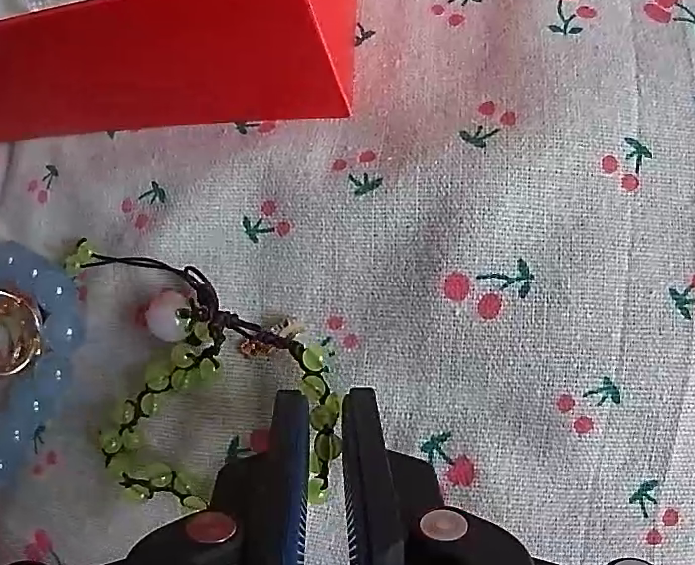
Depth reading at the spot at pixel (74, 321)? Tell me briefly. I'd say 5.9 in.
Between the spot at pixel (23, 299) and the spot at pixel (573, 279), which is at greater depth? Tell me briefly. The spot at pixel (23, 299) lies farther out.
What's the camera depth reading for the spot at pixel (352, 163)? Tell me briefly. Looks like 5.5 in.
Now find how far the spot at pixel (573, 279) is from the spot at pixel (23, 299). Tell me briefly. I get 5.6 in.
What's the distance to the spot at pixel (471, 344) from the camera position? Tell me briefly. That's 5.0 in.
